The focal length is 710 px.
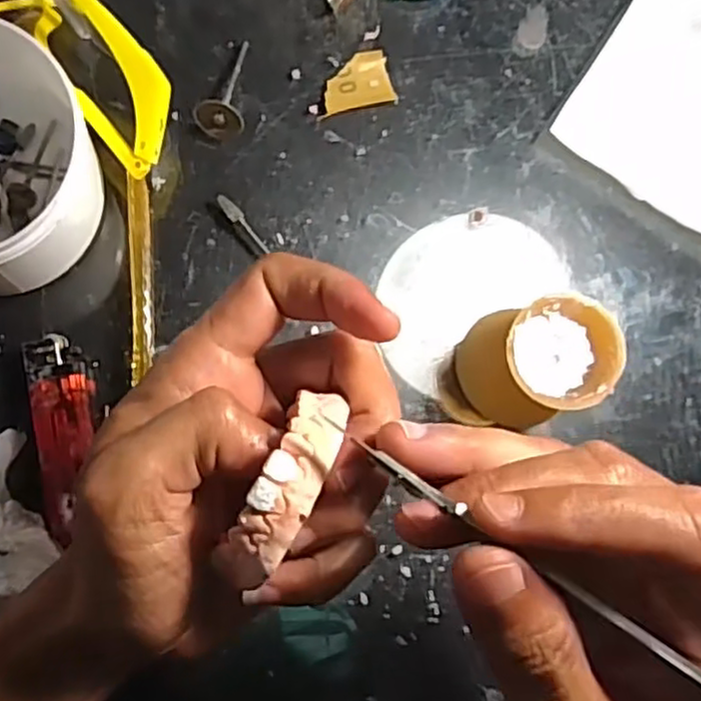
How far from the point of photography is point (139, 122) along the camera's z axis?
0.910 feet

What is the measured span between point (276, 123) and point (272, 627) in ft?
0.72

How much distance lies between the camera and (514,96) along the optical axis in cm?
35.0

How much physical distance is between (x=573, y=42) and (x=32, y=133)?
0.25 metres

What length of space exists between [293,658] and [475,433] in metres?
0.15

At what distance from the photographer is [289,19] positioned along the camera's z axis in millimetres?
335

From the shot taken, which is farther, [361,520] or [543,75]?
[543,75]

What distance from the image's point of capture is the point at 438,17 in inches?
13.80

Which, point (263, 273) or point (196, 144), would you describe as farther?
point (196, 144)

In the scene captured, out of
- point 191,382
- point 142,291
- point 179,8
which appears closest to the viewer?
point 191,382

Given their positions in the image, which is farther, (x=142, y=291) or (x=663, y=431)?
(x=663, y=431)

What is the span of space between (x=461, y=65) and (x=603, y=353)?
0.497 feet

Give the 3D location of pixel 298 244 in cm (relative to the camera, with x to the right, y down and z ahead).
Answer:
(-2.5, -4.7, 31.8)

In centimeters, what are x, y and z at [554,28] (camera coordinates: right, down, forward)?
(9.1, -14.9, 35.8)

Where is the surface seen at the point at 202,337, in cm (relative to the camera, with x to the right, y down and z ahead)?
(-4.5, -0.4, 20.6)

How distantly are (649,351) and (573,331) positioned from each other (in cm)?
6.4

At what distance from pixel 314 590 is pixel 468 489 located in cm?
5.8

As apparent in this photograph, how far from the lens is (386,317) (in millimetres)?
197

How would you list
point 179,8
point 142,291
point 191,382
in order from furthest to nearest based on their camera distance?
1. point 179,8
2. point 142,291
3. point 191,382

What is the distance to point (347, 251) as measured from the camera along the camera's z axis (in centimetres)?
32.3

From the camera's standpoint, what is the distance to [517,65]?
0.35 m

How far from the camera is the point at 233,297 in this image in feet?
0.69

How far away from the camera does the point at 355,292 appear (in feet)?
0.66
